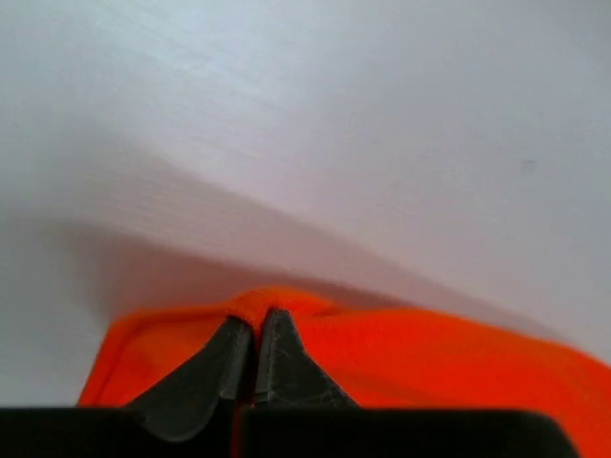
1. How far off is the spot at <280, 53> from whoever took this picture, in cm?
31 cm.
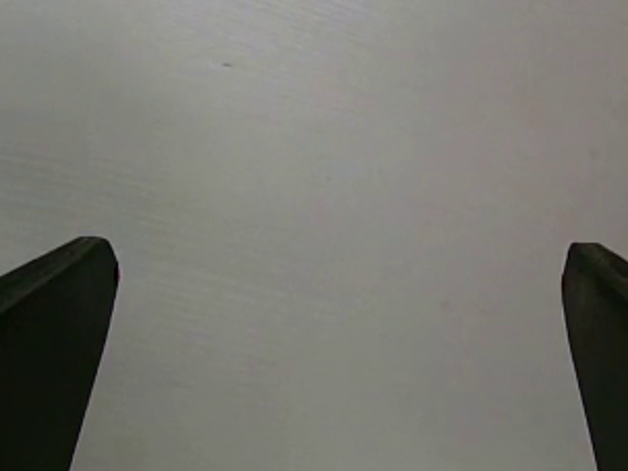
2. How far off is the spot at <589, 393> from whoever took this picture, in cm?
13 cm.
